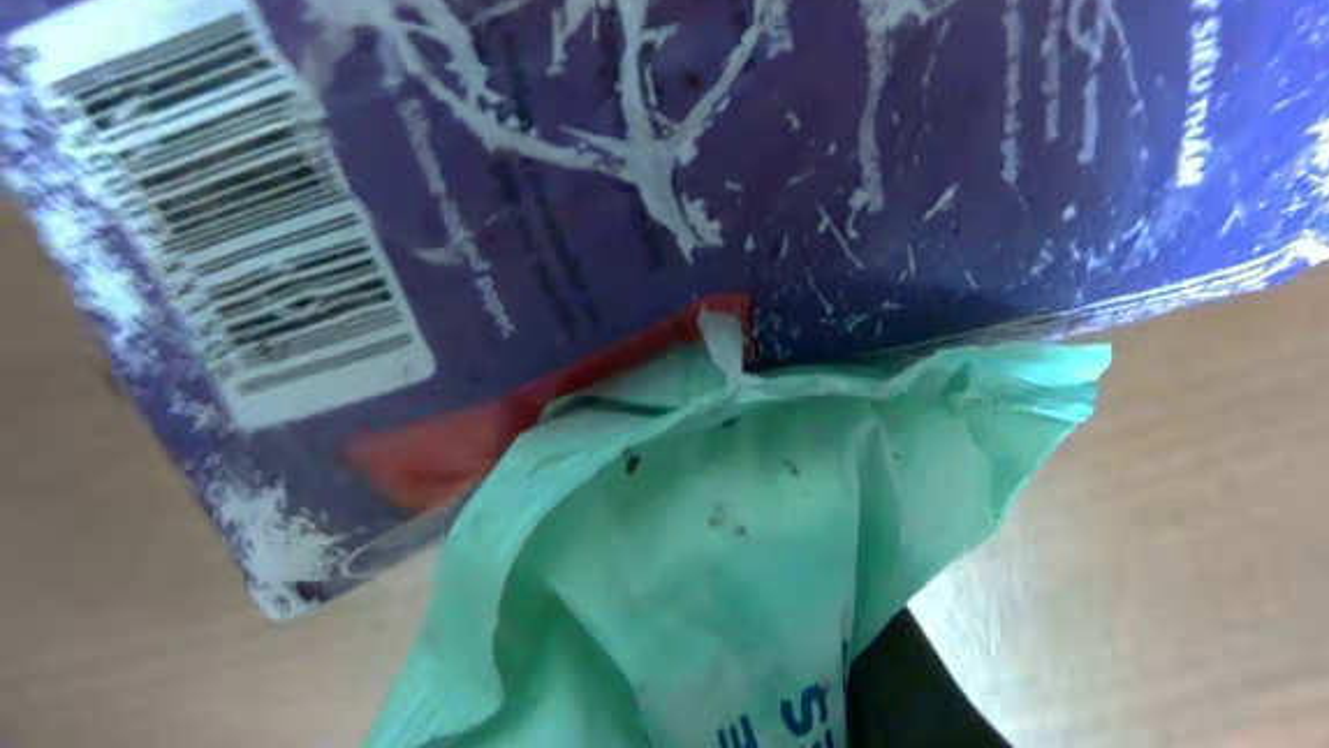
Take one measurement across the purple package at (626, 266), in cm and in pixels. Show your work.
True size ≈ 13.2 cm
Opposite edges: (61, 266), (1307, 266)
Size in the image = 1307 - 61 = 1246 px
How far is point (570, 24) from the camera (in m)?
0.066
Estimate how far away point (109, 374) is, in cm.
11.2
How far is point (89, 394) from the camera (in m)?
0.113
